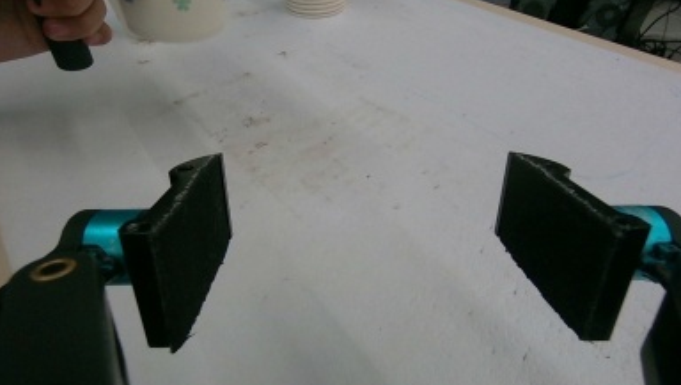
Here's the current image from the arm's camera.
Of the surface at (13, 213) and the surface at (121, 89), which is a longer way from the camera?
surface at (121, 89)
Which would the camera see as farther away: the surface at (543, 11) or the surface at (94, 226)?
surface at (543, 11)
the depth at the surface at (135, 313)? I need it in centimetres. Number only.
18.7
